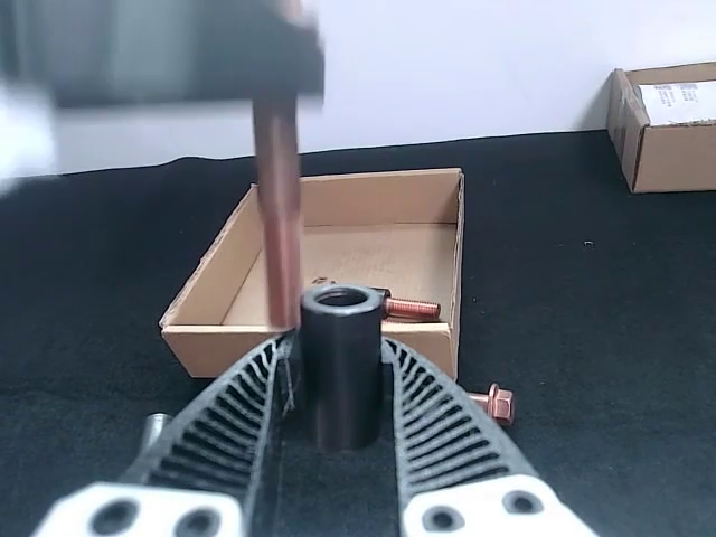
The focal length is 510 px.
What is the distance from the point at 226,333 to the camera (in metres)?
0.27

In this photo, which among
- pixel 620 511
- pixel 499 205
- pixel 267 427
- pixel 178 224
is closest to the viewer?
pixel 267 427

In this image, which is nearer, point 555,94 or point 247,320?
point 247,320

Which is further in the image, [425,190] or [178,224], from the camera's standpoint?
[178,224]

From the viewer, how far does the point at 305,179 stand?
37.6cm

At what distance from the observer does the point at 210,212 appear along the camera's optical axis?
487 mm

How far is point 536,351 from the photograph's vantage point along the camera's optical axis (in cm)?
27.7

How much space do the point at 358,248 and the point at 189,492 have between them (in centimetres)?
30.8

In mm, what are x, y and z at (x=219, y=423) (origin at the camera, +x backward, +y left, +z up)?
(-98, 25, -31)

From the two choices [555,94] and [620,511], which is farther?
[555,94]

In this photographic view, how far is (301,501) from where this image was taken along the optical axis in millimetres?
237

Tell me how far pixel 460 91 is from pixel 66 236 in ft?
1.33

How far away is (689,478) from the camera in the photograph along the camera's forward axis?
20.8 cm

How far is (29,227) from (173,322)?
0.36m

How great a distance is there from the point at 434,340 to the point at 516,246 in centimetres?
13.7

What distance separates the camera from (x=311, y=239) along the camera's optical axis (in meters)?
0.40

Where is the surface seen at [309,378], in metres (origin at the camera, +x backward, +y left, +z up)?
(-0.121, 0.010, -0.028)

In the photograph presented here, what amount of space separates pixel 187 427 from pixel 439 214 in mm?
293

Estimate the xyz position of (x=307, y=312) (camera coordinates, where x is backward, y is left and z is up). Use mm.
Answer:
(-118, 11, -12)

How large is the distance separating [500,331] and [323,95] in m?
0.29

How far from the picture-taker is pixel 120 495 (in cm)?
7.7

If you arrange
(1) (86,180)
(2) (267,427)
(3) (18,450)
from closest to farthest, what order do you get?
(2) (267,427) < (3) (18,450) < (1) (86,180)

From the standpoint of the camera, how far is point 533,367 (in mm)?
269
